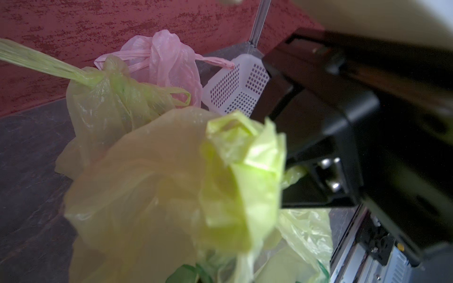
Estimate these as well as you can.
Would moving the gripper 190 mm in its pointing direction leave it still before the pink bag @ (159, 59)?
Yes.
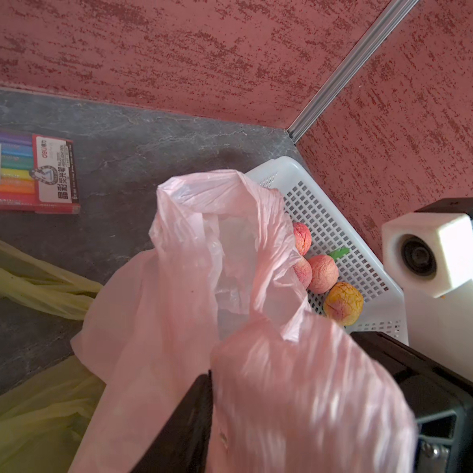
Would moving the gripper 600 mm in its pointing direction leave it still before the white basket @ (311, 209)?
No.
